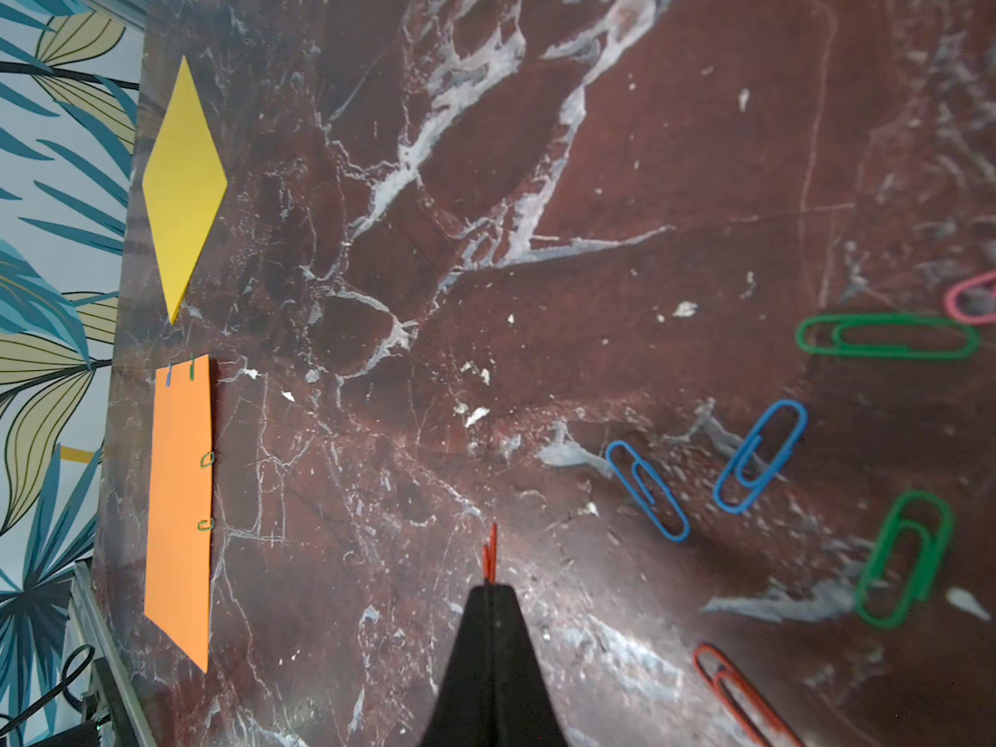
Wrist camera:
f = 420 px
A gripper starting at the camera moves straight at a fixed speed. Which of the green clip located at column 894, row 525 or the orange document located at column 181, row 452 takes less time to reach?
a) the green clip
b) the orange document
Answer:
a) the green clip
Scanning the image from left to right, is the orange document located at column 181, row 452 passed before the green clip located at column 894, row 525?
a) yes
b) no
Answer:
a) yes
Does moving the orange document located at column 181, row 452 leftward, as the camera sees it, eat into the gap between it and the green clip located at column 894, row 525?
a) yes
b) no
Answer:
b) no
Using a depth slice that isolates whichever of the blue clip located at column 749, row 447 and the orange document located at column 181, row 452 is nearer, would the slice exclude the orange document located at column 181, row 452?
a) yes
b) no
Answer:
a) yes
